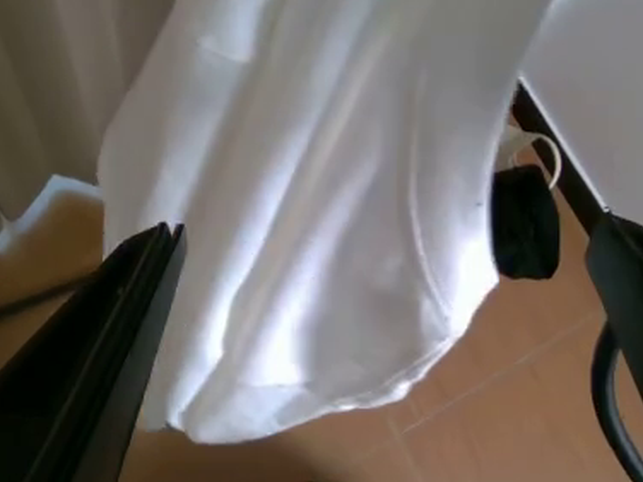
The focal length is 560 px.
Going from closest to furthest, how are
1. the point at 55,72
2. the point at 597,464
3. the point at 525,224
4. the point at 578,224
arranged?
the point at 55,72 < the point at 525,224 < the point at 597,464 < the point at 578,224

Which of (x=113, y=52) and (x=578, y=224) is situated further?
(x=578, y=224)

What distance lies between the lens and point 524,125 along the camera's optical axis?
1761 millimetres

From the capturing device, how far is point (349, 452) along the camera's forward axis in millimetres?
1228

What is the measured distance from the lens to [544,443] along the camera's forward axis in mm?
1346

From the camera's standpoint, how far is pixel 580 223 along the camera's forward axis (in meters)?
1.68

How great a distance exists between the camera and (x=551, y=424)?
137.1 centimetres

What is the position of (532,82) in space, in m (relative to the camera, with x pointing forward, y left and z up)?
(1.697, -0.643, 0.481)

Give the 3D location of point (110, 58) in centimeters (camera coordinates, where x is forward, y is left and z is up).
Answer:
(102.9, 37.6, 32.5)

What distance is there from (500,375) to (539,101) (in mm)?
853

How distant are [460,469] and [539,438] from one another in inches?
9.23

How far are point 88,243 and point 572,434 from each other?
4.129 feet

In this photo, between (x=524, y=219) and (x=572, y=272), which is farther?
(x=572, y=272)

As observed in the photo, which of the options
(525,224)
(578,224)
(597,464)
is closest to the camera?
(525,224)

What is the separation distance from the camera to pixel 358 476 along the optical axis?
1.21 m

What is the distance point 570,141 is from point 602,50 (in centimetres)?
27.6

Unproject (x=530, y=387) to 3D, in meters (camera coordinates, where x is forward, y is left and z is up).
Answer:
(1.402, -0.538, -0.375)

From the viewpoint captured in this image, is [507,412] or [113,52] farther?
[507,412]

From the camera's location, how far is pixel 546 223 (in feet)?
3.79

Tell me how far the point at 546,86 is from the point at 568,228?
0.43 metres

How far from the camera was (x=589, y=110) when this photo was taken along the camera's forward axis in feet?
5.11

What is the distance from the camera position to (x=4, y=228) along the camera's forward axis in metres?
1.24

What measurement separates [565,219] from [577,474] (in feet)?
2.42
